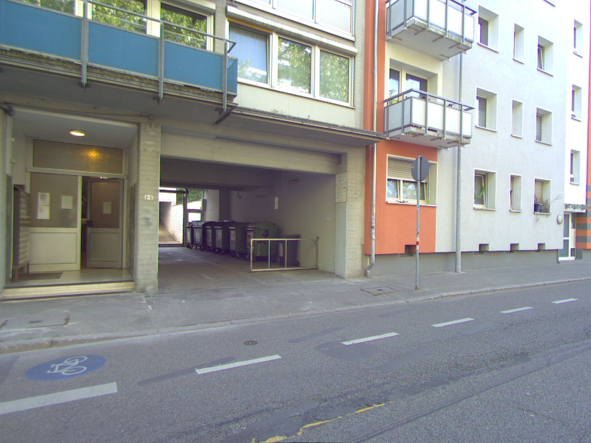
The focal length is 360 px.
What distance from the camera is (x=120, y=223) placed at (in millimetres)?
9559

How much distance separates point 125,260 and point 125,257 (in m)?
0.09

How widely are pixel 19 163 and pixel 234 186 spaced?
8798mm

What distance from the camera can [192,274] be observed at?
30.7ft

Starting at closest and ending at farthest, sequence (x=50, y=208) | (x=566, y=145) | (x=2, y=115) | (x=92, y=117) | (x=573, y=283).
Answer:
(x=2, y=115), (x=92, y=117), (x=50, y=208), (x=573, y=283), (x=566, y=145)

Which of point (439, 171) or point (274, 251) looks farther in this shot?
point (274, 251)

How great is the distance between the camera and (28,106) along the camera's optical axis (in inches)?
269

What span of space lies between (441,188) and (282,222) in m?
5.67

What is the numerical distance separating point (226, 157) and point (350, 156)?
3.45m

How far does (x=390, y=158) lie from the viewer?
36.1 feet

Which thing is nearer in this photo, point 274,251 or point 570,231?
point 274,251

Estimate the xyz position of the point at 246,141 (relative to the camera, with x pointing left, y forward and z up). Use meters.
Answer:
(1.22, 9.22, 1.94)

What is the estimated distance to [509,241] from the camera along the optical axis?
13958mm

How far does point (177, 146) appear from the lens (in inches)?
331

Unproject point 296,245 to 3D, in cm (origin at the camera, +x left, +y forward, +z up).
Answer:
(-3, 1275, -80)

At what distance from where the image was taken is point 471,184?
12436 millimetres

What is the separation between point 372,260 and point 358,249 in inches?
20.8

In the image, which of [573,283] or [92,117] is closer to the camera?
[92,117]

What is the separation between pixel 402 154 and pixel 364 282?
13.3ft

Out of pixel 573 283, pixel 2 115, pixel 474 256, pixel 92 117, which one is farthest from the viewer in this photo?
pixel 474 256

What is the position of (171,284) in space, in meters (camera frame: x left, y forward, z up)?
(2.73, 8.11, -1.34)

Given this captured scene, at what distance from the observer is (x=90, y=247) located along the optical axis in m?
9.70

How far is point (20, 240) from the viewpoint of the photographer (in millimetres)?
8530
